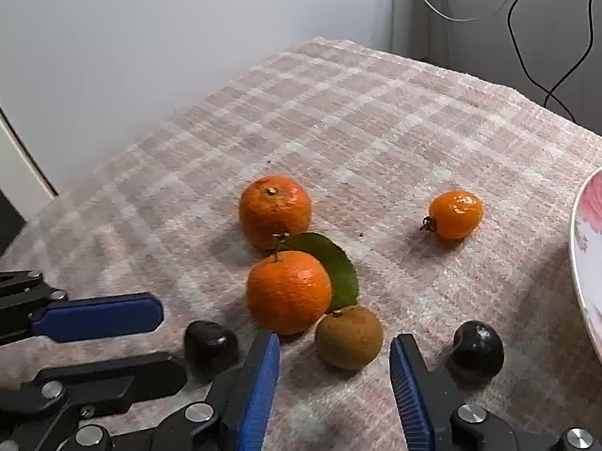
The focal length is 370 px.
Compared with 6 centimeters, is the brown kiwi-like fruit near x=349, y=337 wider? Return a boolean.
False
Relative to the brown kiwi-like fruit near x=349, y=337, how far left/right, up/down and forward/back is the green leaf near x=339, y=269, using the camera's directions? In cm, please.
Left by 0.3 centimeters, up by 2.4 centimeters, forward by 3.4 centimeters
